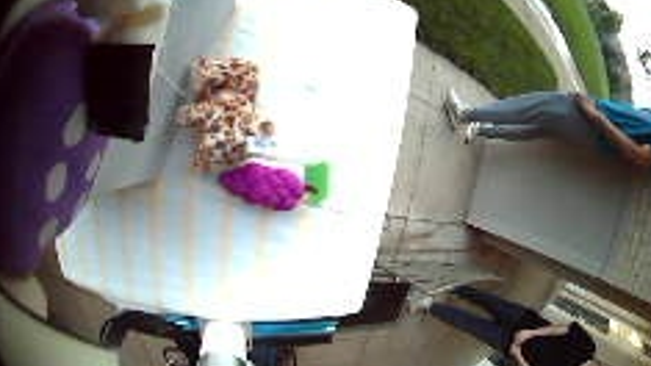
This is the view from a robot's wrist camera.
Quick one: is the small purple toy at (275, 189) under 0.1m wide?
Yes.
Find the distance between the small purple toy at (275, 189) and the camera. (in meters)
0.280m.
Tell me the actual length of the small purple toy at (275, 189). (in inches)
4.6in.
